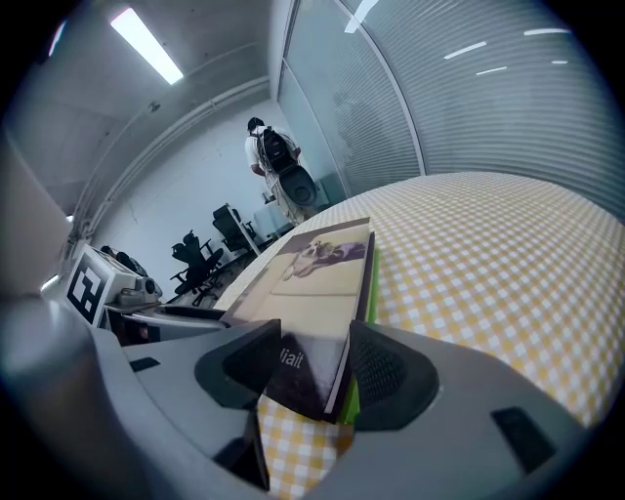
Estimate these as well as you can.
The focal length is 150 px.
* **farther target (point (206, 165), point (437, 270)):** point (206, 165)
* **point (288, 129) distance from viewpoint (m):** 2.18
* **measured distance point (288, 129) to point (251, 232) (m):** 1.98
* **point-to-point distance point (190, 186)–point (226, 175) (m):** 0.75
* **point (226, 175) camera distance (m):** 2.36
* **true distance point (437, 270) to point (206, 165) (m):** 3.36
